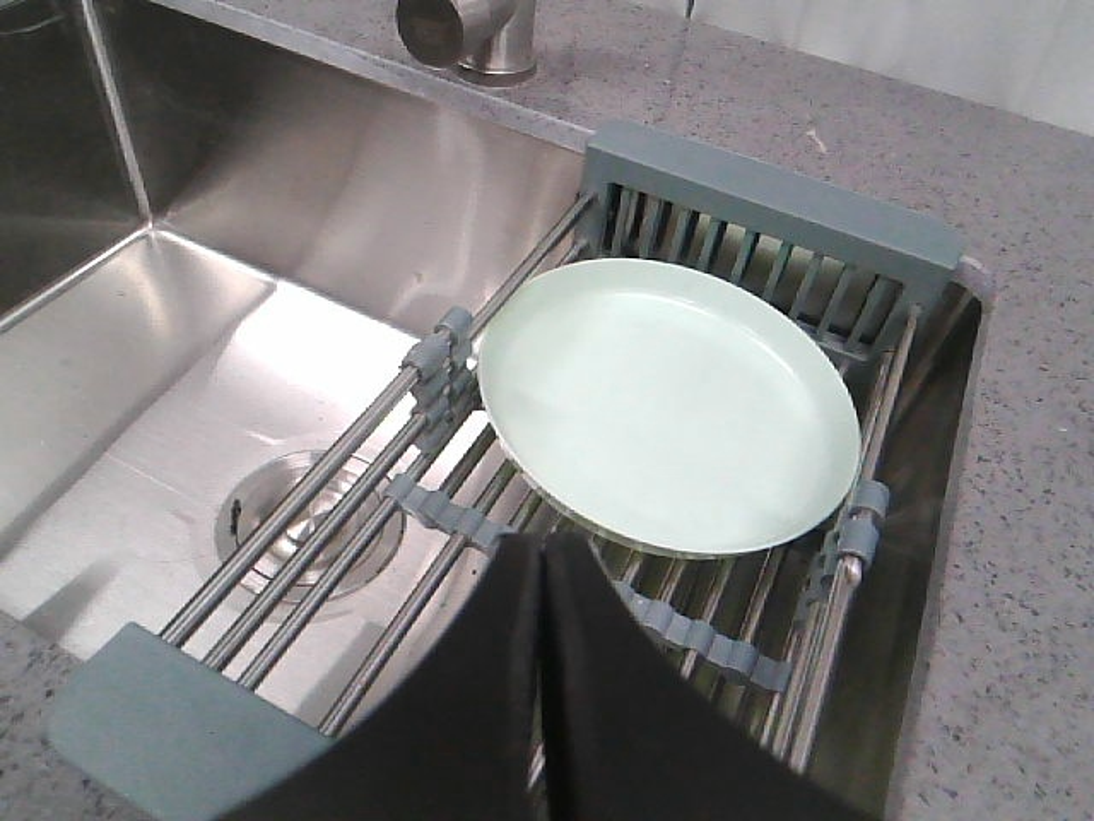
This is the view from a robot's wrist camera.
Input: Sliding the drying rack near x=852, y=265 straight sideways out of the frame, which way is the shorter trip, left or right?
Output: Right.
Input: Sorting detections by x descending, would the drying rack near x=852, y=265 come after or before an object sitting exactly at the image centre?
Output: Before.
